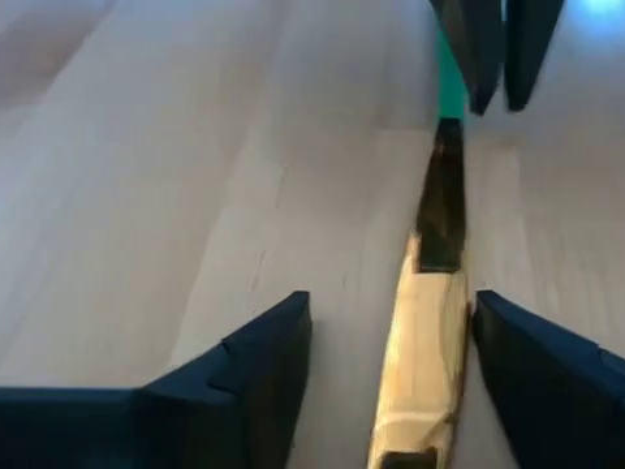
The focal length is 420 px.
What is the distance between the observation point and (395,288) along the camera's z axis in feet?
0.31

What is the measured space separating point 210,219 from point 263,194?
0.054 feet

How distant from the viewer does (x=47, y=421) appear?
0.119 feet

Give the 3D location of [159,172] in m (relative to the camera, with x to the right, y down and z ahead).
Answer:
(-0.046, -0.019, 0.131)

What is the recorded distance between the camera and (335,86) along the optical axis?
0.14 m

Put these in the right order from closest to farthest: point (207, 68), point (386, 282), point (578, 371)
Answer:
point (578, 371)
point (386, 282)
point (207, 68)

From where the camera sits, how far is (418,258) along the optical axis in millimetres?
96

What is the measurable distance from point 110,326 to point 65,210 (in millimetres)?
42

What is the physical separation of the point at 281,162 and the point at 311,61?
0.05m

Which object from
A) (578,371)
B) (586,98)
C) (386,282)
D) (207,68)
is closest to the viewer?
(578,371)

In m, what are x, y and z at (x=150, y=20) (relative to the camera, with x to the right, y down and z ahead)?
(-0.065, -0.086, 0.174)

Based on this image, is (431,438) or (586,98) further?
(586,98)

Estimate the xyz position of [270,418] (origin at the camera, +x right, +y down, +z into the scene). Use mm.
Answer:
(-7, 32, 72)

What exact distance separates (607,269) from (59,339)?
0.14m

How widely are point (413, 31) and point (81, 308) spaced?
0.463ft

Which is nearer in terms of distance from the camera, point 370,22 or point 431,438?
point 431,438

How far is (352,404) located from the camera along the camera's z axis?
3.29 inches

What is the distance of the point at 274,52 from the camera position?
0.15m

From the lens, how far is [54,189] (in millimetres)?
132

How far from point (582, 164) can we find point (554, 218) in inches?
0.83

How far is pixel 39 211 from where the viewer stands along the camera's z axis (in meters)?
0.13

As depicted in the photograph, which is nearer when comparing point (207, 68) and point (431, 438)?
point (431, 438)

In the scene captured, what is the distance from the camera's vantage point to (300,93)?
0.467 ft
